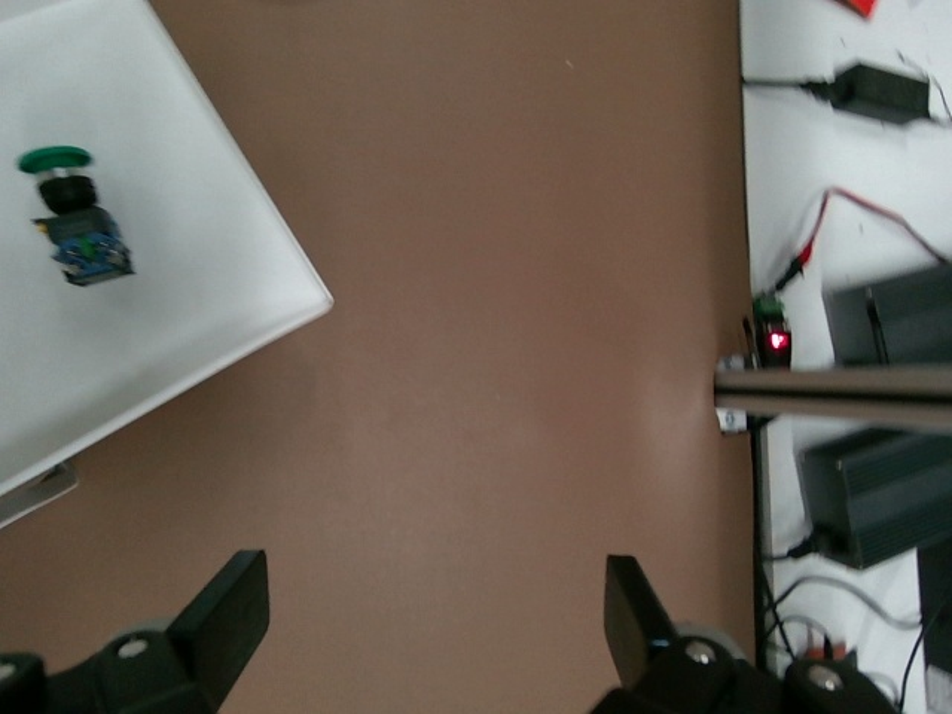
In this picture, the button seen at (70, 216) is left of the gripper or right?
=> Left
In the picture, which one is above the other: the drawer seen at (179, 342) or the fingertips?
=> The drawer seen at (179, 342)
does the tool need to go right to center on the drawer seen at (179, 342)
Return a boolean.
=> False
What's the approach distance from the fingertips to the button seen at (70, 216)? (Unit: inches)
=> 7.4in
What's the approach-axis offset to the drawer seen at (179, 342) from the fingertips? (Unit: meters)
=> 0.229m
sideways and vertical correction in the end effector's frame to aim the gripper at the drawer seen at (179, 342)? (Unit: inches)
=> Left by 7.4in / up by 1.8in
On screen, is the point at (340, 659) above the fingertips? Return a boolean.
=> False
